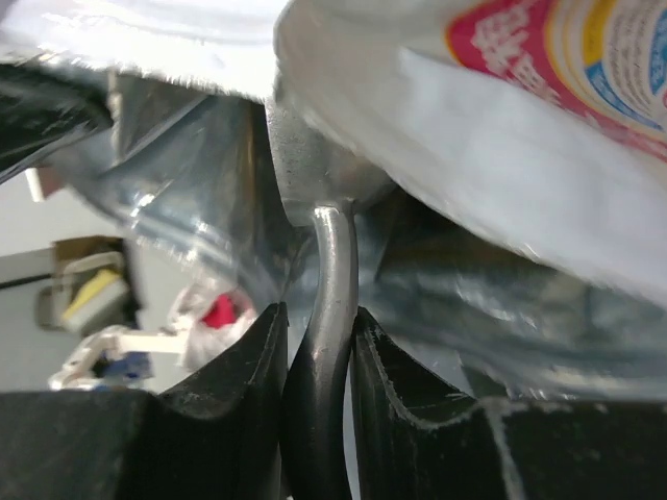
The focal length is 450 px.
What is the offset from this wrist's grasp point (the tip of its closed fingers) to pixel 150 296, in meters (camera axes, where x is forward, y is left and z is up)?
(2.197, 0.957, -0.216)

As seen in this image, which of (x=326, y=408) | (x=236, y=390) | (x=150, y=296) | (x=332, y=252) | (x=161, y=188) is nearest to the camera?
(x=236, y=390)

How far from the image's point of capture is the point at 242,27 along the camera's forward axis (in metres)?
0.114

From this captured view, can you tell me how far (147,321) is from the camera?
228.8 cm

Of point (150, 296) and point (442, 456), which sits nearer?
point (442, 456)

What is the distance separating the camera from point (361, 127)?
0.410ft

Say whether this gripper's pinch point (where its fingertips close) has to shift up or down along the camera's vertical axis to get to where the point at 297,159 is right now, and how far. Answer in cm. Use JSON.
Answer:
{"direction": "up", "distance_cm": 5.3}

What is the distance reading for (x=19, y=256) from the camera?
2.227 meters

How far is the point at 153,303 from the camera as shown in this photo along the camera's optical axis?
2335 millimetres

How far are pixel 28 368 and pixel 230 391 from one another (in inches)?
108.62

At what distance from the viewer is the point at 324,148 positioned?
0.128 m

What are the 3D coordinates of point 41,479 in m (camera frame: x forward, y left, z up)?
(0.029, 0.019, -0.015)

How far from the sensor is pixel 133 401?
3.6 centimetres

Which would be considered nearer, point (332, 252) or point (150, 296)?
point (332, 252)

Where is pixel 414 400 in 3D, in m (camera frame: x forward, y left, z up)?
(0.073, -0.013, -0.024)

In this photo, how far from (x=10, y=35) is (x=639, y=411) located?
0.543 ft

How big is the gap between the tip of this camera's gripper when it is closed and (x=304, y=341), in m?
0.028

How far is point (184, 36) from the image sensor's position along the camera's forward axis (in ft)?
0.382

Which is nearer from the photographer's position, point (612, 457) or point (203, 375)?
point (612, 457)

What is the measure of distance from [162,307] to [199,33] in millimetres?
2417

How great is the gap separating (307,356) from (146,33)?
0.095 m

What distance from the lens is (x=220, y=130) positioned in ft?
0.604

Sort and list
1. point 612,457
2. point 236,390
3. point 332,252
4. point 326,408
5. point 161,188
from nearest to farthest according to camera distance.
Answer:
point 612,457 → point 236,390 → point 326,408 → point 332,252 → point 161,188

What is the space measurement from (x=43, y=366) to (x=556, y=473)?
2803 millimetres

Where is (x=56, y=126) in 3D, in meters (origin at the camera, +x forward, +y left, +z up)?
(0.147, 0.092, 0.041)

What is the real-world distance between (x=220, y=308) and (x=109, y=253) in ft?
5.226

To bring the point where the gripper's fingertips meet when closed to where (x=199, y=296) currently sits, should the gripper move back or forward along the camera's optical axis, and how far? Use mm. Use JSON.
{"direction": "forward", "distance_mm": 886}
